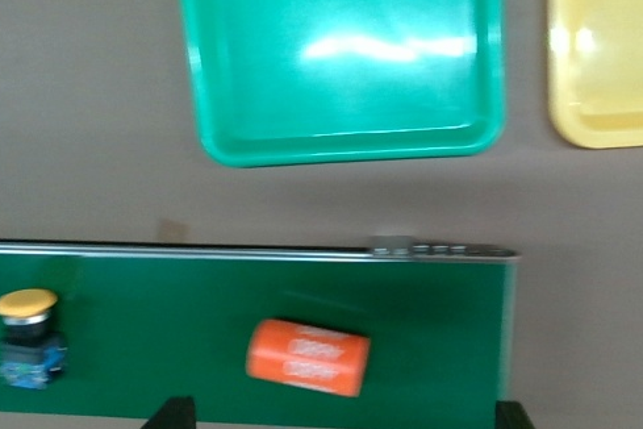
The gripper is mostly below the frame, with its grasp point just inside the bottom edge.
Query: Before grasping the yellow button, should you move the gripper right?
Result: no
Query: how far to the cylinder from the fingertips
(in millimeters)
Result: The gap is 234 millimeters.
Query: If the gripper moves 100 millimeters in the direction it points, is it still short of the yellow button, or not?
Result: yes
